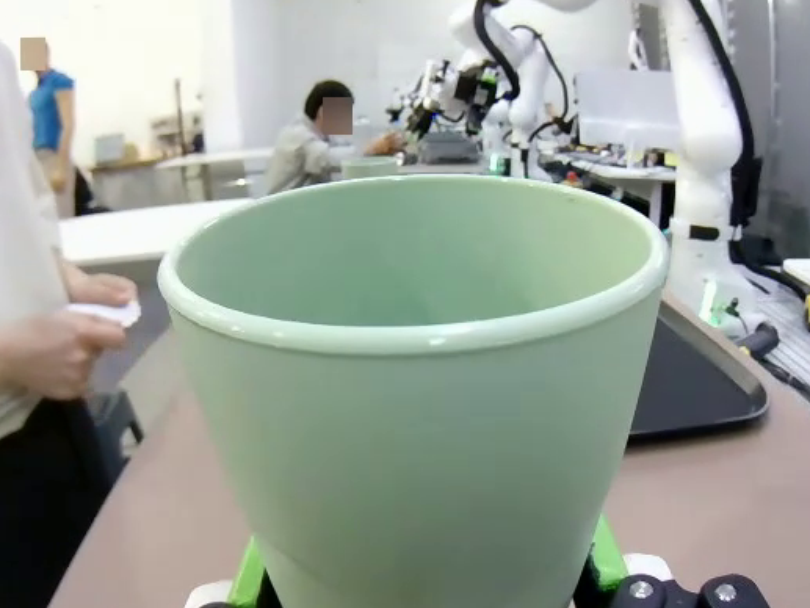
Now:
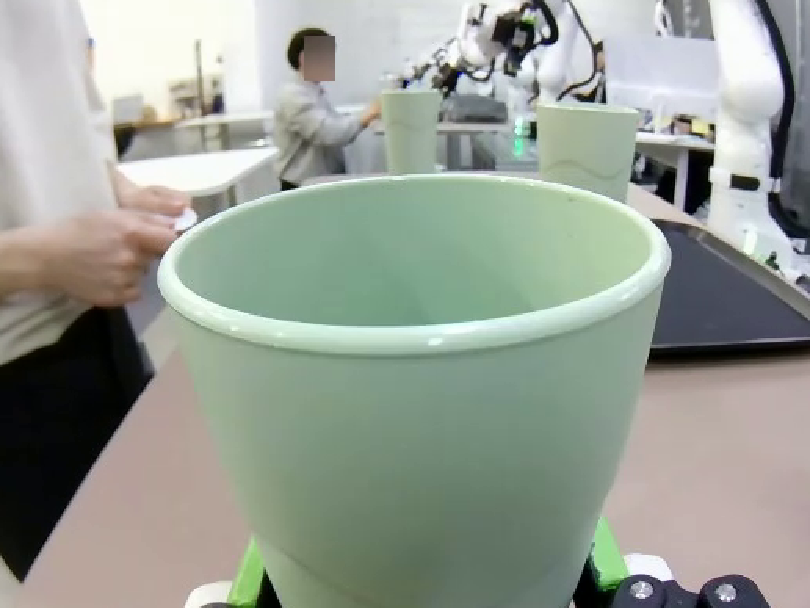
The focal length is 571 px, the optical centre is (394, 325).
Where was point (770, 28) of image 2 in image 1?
[728, 78]
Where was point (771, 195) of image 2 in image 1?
[731, 243]
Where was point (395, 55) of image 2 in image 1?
[375, 90]
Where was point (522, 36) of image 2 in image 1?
[483, 94]
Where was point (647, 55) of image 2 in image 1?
[620, 90]
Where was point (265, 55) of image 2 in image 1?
[245, 93]
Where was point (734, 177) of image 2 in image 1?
[693, 228]
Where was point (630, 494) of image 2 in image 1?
hidden
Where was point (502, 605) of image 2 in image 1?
on the gripper
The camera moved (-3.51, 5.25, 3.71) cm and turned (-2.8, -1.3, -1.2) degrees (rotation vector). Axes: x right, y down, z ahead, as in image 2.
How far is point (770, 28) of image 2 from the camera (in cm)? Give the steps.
Match in image 1: (728, 78)
Lens distortion: too large to triangulate
Estimated depth ~ 68.9 cm
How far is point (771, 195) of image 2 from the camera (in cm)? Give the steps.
Match in image 1: (731, 243)
Lens distortion: too large to triangulate
Estimated depth ~ 84.7 cm
